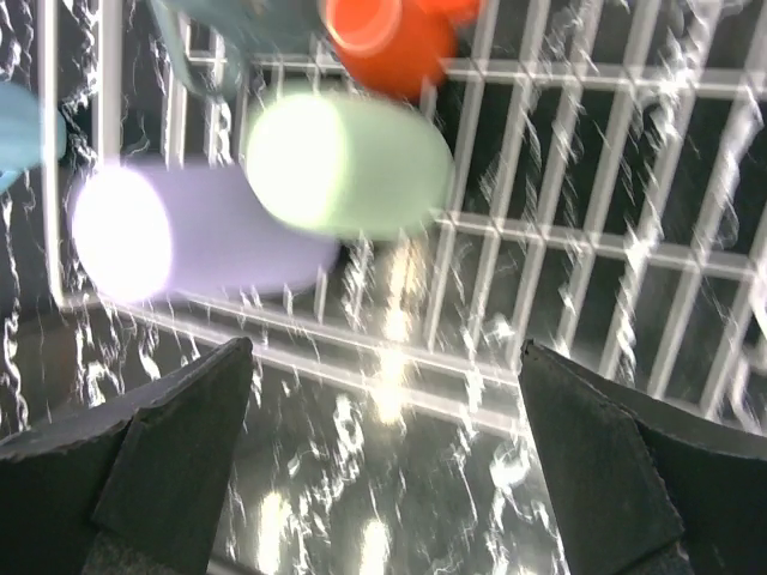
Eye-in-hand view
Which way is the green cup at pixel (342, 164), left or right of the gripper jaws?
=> Left
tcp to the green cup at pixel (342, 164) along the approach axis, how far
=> About 0.076m
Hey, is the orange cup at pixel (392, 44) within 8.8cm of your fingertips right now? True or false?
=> False
